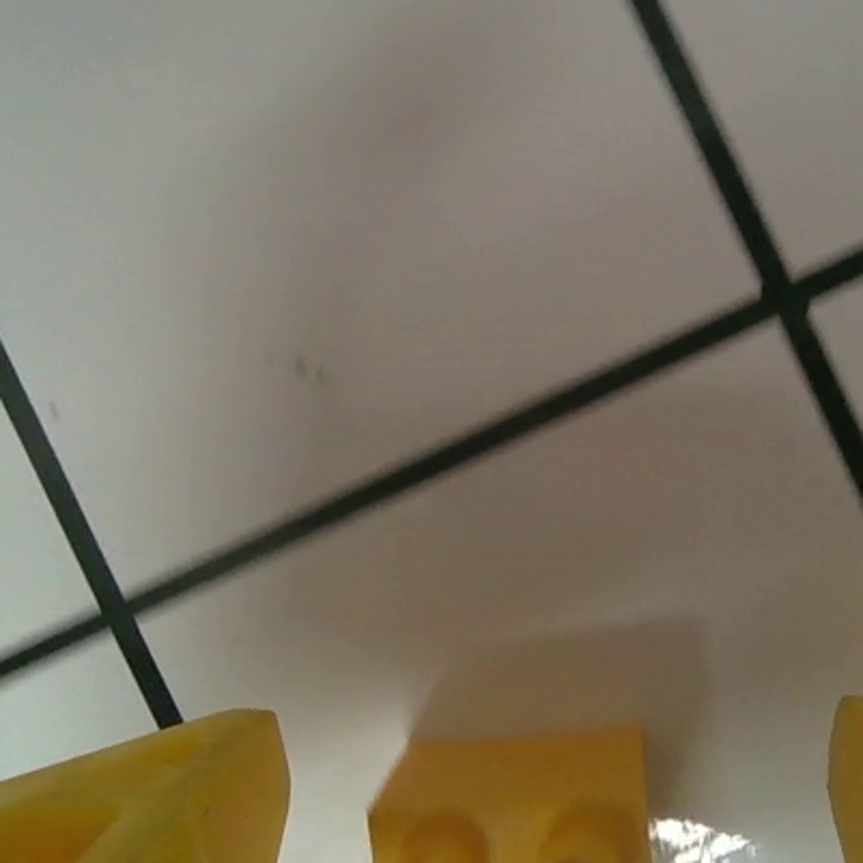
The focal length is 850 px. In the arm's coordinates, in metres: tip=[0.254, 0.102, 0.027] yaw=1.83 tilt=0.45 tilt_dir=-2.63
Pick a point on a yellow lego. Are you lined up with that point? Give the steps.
Yellow lego: pixel (508, 842)
Spot straight below the gripper: (570, 694)
Gap right in the image ≈ -0.006 m
Gap up in the image ≈ -0.011 m
Image right, in the arm's axes = (cos(yaw), sin(yaw)) = (cos(1.83), sin(1.83)) = (-0.256, 0.967)
Image up, in the arm's axes = (-sin(yaw), cos(yaw)) = (-0.967, -0.256)
Move = gap right × image right + gap up × image up = -0.006 × (-0.256, 0.967) + (-0.011) × (-0.967, -0.256) = (0.012, -0.003) m
Goal = tip + move = (0.254, 0.102) + (0.012, -0.003) = (0.266, 0.099) m
Length of the move = √(0.012² + (-0.003)²) = 0.012 m
Lined up (within 0.02 m)? 0.012 < 0.02, so yes
